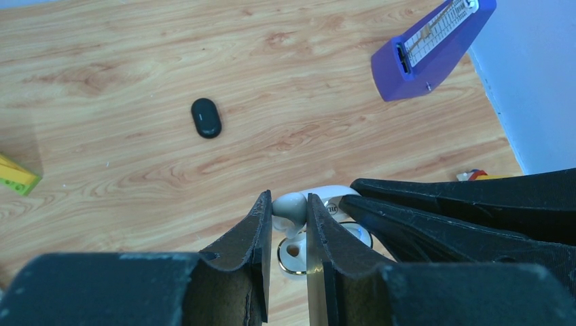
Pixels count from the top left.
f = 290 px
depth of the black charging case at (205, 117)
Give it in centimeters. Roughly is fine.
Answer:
45
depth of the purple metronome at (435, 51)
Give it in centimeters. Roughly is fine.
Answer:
42
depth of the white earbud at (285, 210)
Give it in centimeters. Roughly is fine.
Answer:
14
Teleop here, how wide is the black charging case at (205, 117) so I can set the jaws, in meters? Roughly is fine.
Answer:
0.04
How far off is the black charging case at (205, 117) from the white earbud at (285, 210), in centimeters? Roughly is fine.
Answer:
35
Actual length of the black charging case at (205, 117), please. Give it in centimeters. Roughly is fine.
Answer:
6
